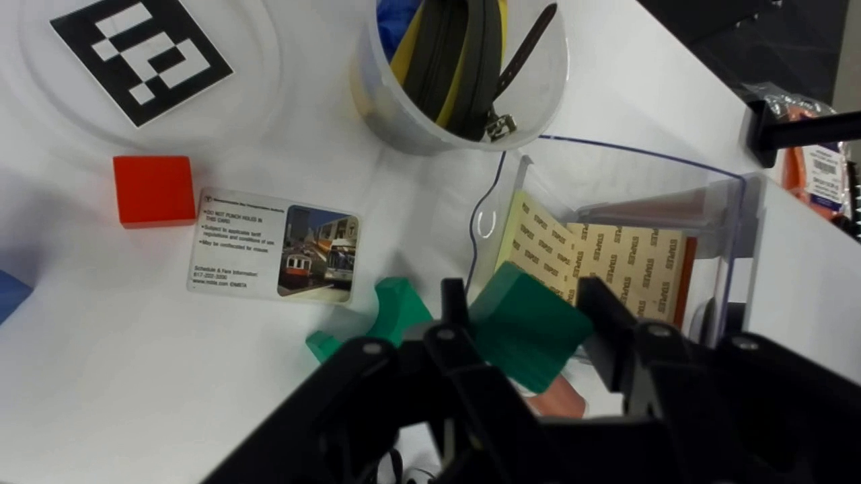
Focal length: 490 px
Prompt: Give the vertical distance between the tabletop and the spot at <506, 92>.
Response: It's 5.5 centimeters up.

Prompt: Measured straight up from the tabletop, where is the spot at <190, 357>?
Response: It's 0.0 centimeters up.

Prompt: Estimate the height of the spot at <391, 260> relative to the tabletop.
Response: It's 0.0 centimeters up.

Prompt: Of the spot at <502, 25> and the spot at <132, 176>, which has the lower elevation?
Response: The spot at <132, 176> is lower.

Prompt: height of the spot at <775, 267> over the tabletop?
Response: Its height is 13.8 centimeters.

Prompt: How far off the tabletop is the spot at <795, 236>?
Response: Its height is 13.8 centimeters.

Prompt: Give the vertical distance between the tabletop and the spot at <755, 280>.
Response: It's 13.8 centimeters up.

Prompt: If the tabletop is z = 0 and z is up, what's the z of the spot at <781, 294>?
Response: Its height is 13.8 centimeters.

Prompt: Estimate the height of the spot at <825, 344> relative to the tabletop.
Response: Its height is 13.8 centimeters.

